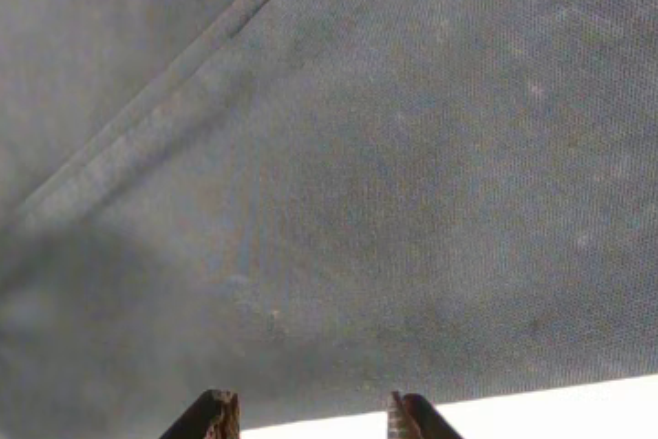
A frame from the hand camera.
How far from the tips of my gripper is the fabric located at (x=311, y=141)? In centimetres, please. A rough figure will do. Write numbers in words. twelve centimetres
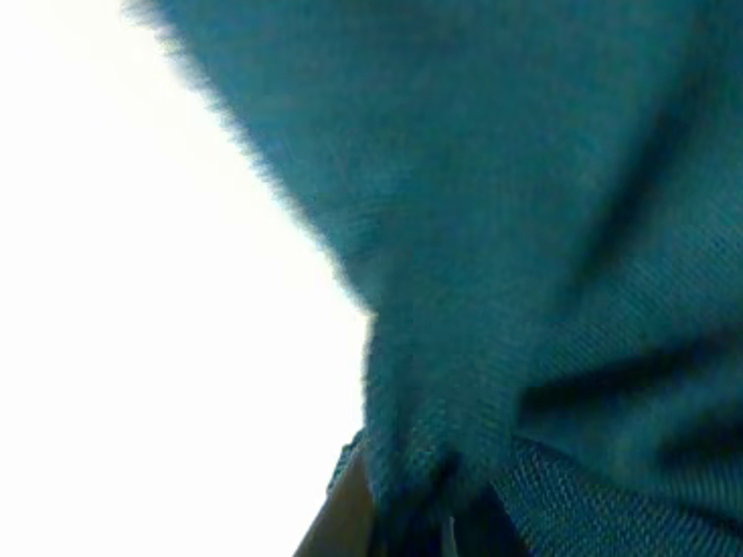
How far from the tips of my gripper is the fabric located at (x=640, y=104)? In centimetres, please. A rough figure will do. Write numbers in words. seven centimetres
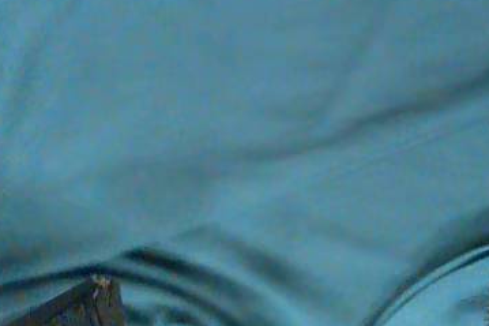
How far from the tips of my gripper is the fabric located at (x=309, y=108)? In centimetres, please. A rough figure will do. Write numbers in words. eighteen centimetres
